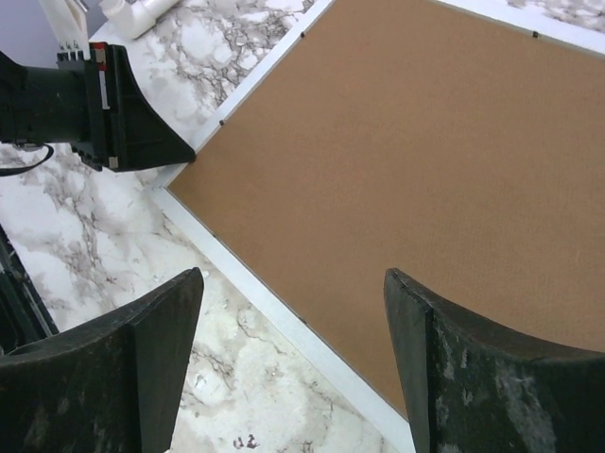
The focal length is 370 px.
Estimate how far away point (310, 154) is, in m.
0.341
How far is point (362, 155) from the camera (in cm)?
32.5
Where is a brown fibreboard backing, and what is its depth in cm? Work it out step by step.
Position in the image: (423, 139)
Edges: (321, 335), (584, 53)
Size in pixels = √((584 − 321)² + (335 − 53)²) = 386 px
Actual size ≈ 30.6 cm
Distance = focal length × actual size / size in pixels = 370 × 30.6 / 386 = 29.3 cm
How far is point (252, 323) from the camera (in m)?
0.321
